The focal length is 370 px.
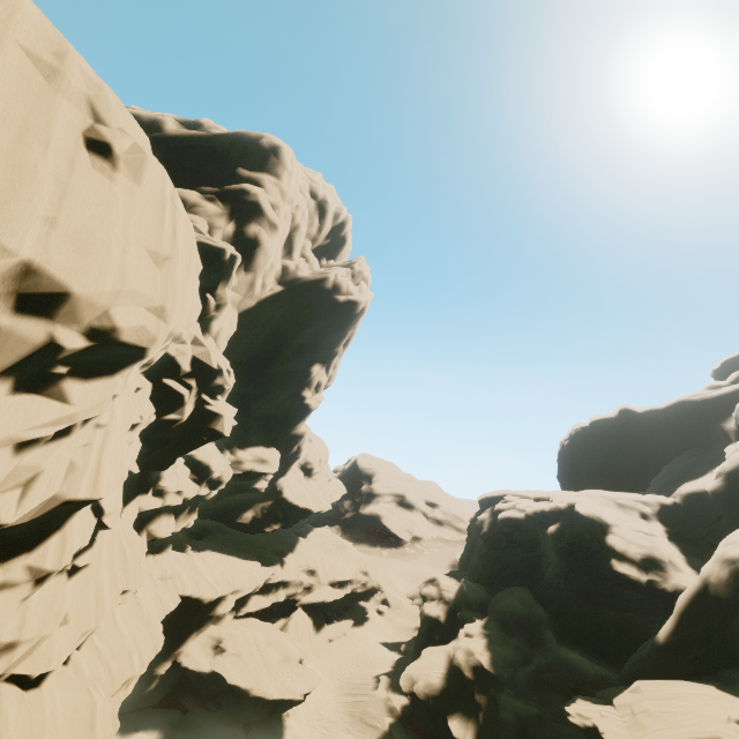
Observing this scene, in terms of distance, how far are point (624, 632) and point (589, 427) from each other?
103 ft

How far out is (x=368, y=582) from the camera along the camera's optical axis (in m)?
48.1

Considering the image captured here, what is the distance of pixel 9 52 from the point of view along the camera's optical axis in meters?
7.46

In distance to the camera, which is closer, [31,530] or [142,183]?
[31,530]

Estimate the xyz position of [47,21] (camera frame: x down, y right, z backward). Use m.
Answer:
(-8.85, -8.17, -9.39)

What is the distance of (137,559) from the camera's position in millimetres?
15359

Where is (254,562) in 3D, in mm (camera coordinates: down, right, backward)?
(19138, -11369, -36562)

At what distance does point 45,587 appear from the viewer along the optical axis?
977cm

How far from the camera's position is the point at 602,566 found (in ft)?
88.1

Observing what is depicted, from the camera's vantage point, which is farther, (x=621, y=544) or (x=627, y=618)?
(x=627, y=618)

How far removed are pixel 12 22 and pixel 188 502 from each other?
1052 inches

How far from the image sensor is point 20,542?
796 cm

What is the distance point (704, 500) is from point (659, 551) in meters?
8.46

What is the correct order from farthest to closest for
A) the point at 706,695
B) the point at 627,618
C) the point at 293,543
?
the point at 293,543, the point at 627,618, the point at 706,695

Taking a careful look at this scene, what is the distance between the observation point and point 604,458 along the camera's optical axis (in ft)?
168

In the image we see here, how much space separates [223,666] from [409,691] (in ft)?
44.8

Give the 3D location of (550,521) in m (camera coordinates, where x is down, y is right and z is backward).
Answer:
(14.42, 17.16, -35.09)

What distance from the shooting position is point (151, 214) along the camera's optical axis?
33.2 ft

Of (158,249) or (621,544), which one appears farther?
(621,544)

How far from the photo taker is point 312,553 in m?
44.8

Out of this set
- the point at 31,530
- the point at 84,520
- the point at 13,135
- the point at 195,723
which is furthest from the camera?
the point at 195,723

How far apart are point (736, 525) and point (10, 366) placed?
40.3 metres

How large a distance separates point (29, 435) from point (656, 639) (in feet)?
106
